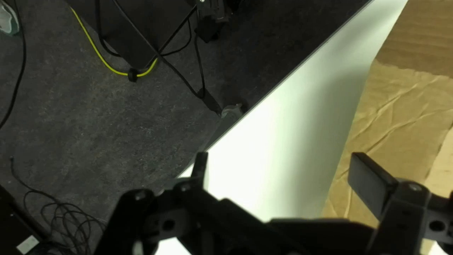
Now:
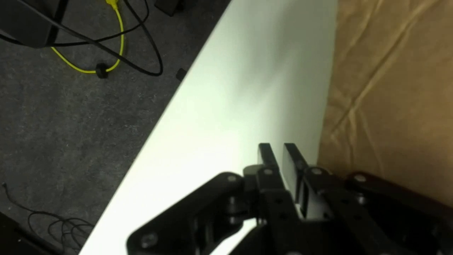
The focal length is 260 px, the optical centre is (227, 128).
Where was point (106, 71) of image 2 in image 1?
[137, 75]
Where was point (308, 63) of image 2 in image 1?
[328, 125]
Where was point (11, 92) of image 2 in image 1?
[44, 76]
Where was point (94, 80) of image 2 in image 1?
[123, 81]
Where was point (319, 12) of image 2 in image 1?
[341, 96]
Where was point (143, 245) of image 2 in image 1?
on the gripper
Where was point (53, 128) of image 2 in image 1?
[73, 116]
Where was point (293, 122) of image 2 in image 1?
[310, 160]
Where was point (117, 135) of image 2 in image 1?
[131, 133]
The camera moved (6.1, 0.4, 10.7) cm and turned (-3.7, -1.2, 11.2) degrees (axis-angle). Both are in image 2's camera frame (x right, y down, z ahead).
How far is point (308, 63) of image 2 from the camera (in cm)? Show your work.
Same point in image 1: (328, 125)
Lens distortion: small
Without the rotation = (328, 125) rotated by (3.7, 1.2, -11.2) degrees = (331, 88)
Parallax in y = 88 - 63 = 25 px
Pixels from centre = 88 - 128 = -40 px
Depth = (focal length · move down - pixels from centre · move ahead) / parallax = (260 · 0.4 - (-40) · 10.7) / 25 = (104 - (-428)) / 25 = 532 / 25 = 21.3 cm
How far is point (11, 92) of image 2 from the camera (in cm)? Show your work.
Same point in image 1: (44, 76)
Lens distortion: small
Without the rotation = (44, 76) rotated by (3.7, 1.2, -11.2) degrees = (42, 95)
Parallax in x = 42 - 11 = 31 px
Pixels from centre = 42 - 227 = -185 px
Depth = (focal length · move right - pixels from centre · move ahead) / parallax = (260 · 6.1 - (-185) · 10.7) / 31 = (1586 - (-1979.5)) / 31 = 3565.5 / 31 = 115.0 cm
